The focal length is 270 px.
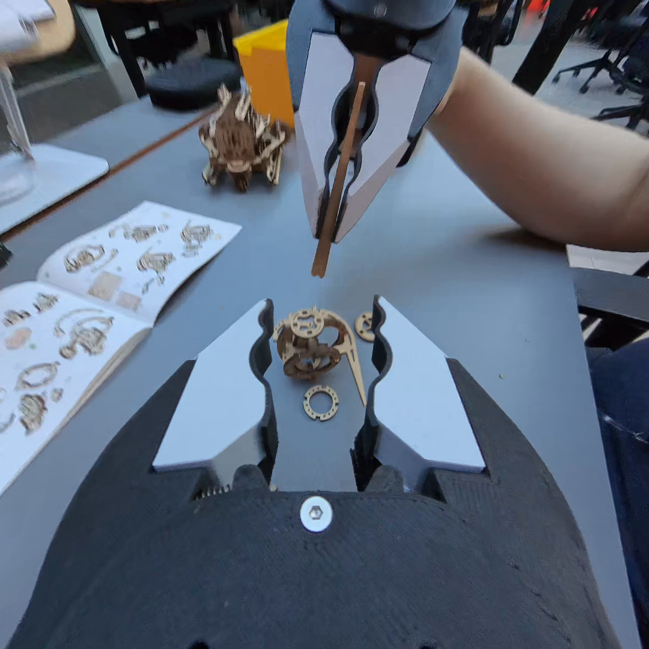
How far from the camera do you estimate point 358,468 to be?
0.175 m

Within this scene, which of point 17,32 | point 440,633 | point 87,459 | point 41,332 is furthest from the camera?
point 17,32

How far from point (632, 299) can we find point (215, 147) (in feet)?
2.001

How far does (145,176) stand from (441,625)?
0.498 m

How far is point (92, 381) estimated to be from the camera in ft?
0.659

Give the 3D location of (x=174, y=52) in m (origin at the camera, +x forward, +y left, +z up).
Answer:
(2.068, 1.136, 2.068)

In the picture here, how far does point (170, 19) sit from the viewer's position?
1646 millimetres

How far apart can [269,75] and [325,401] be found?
0.489 m

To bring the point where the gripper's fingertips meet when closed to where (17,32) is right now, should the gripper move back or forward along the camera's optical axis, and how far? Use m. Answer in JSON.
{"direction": "forward", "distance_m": 0.108}

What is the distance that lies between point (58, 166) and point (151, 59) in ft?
8.436

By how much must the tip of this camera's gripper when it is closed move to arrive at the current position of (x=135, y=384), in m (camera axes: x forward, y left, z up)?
(0.054, 0.143, -0.060)

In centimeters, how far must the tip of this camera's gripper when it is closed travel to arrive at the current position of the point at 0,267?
35.0

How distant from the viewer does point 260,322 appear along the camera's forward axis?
0.370ft

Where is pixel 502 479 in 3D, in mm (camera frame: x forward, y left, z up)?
(59, -38, -34)

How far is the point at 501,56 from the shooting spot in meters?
3.371

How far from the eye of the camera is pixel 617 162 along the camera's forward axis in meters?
0.241

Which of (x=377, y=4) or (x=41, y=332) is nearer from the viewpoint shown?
(x=377, y=4)

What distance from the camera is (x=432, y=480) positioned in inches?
2.39

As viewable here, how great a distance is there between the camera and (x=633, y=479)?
21.1 cm

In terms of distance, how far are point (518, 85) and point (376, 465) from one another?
1542mm

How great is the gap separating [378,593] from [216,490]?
0.043m

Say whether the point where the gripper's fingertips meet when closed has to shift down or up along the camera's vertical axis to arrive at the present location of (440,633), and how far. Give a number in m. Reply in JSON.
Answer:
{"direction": "down", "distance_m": 0.057}

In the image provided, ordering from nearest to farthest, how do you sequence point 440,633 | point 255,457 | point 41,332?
point 440,633 → point 255,457 → point 41,332

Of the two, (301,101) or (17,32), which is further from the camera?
(17,32)

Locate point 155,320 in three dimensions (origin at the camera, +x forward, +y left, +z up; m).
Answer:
(0.241, 0.150, 0.003)

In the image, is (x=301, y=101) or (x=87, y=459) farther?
(x=87, y=459)

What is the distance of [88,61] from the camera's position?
3356mm
